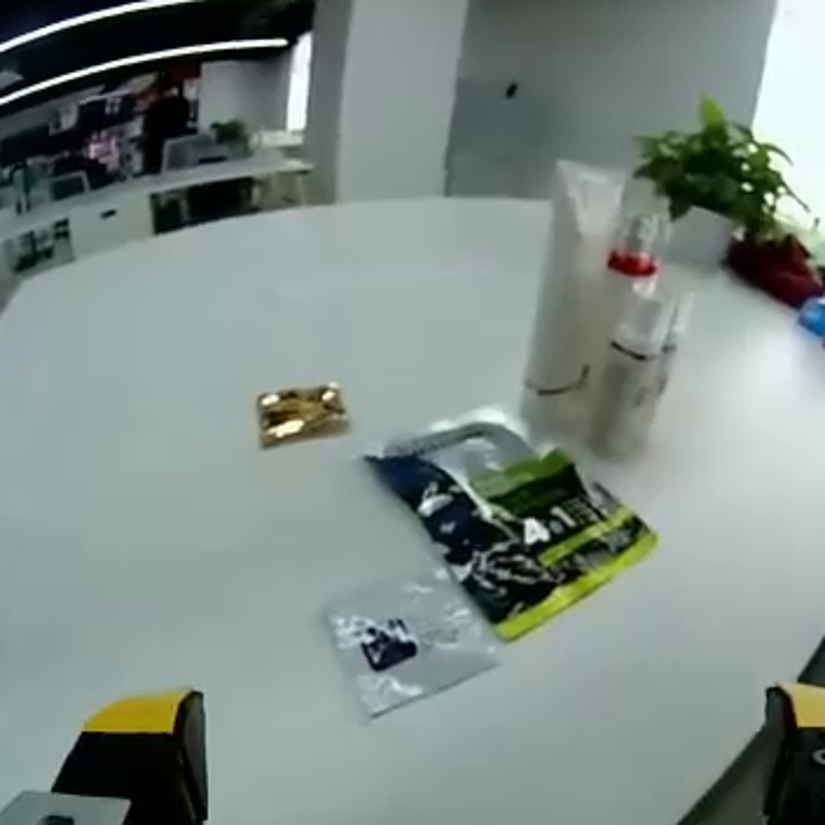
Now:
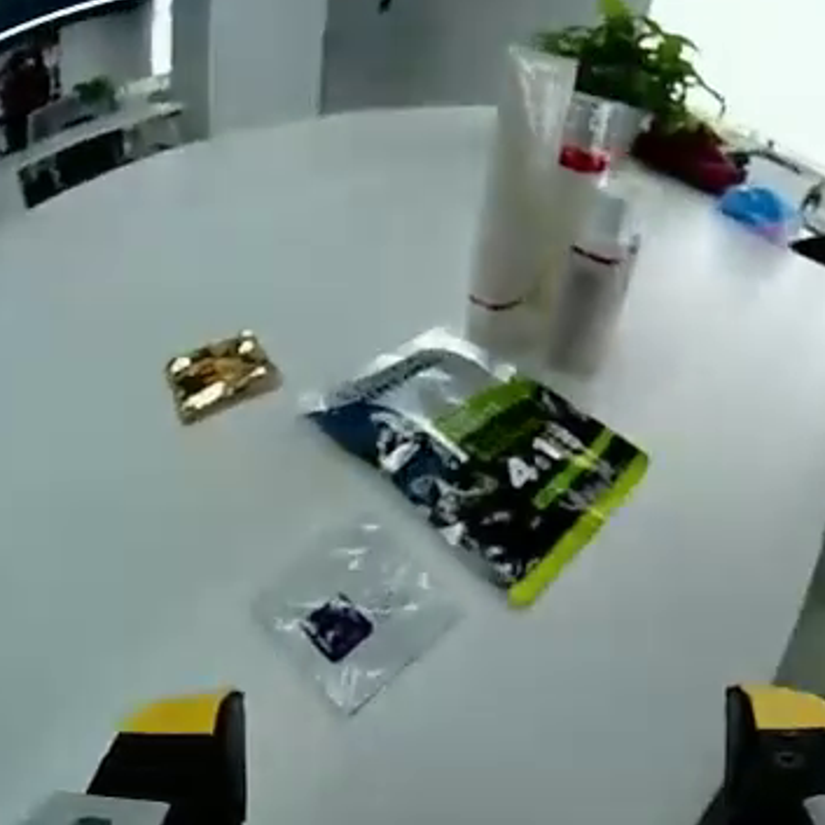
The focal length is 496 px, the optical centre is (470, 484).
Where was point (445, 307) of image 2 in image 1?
[505, 388]
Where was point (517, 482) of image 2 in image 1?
[529, 540]
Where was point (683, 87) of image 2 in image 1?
[773, 198]
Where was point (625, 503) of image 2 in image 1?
[627, 571]
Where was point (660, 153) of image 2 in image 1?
[746, 263]
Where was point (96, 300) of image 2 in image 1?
[207, 331]
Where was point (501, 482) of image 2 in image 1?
[516, 538]
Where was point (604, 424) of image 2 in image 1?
[622, 503]
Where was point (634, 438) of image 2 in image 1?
[646, 518]
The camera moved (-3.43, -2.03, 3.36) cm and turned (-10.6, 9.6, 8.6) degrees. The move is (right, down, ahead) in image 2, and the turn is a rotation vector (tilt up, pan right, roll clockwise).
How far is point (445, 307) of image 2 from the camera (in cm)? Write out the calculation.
Match in image 1: (505, 388)
Lens distortion: too large to triangulate
Estimated depth ≈ 33.7 cm
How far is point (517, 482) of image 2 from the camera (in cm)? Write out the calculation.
Match in image 1: (529, 540)
Lens distortion: small
Without the rotation = (529, 540) rotated by (10.6, -9.6, -8.6) degrees = (446, 445)
Shift in x = 446 - 517 = -71 px
Pixels from centre = 446 - 470 = -24 px
Depth = (focal length * move right - pixels from centre * move ahead) / shift = (496 * (-3.43) - (-24) * 3.36) / (-71) = (-1701.28 - (-80.64)) / (-71) = -1620.64 / (-71) = 22.8 cm
